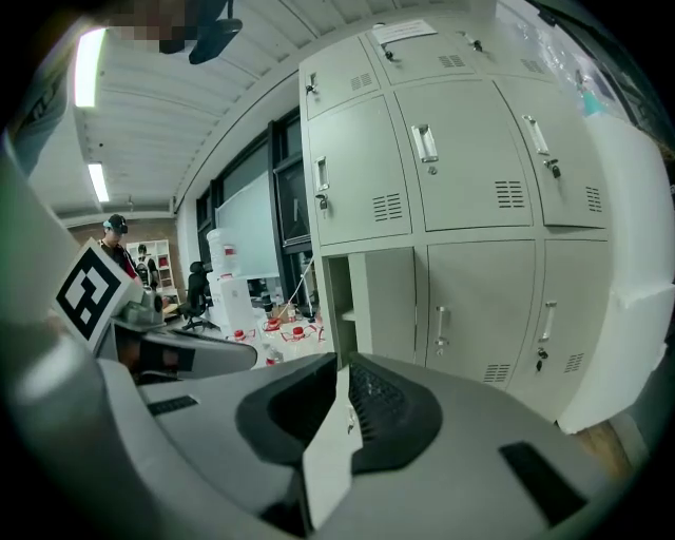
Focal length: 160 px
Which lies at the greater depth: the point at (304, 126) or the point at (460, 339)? The point at (304, 126).
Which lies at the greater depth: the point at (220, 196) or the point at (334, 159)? The point at (220, 196).
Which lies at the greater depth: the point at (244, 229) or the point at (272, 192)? The point at (244, 229).
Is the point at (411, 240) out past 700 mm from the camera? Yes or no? No.
